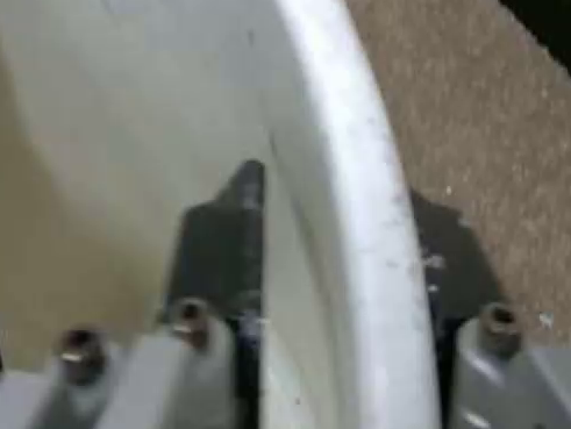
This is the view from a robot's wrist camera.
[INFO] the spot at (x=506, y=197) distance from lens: 38.7 centimetres
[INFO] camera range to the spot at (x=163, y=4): 14.8 centimetres
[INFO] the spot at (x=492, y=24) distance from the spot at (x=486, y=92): 4.4 centimetres
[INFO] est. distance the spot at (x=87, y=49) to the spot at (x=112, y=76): 1.0 centimetres
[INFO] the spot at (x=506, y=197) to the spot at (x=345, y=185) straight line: 32.7 centimetres
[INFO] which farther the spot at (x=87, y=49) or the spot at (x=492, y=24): the spot at (x=492, y=24)
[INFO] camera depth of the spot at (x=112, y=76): 17.7 centimetres
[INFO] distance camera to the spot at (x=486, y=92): 41.0 centimetres
